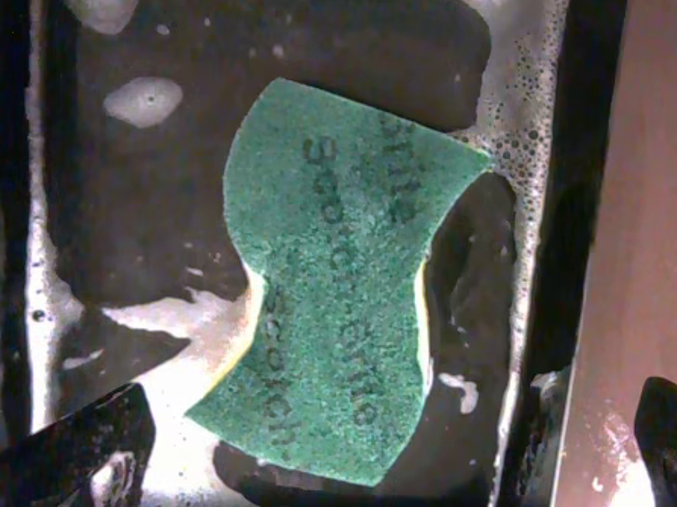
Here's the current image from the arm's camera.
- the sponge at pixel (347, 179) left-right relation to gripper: left
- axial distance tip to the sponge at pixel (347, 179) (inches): 2.6
